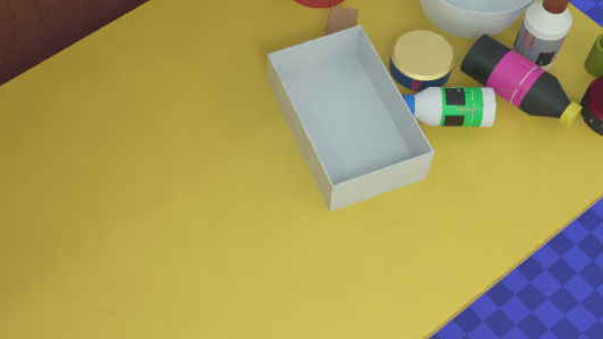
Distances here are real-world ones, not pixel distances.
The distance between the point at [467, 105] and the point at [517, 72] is 3 inches.
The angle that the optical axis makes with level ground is 60 deg.
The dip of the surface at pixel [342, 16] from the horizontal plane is 0 deg.
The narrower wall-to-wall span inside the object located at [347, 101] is 5 inches.
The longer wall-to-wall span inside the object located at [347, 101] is 8 inches.
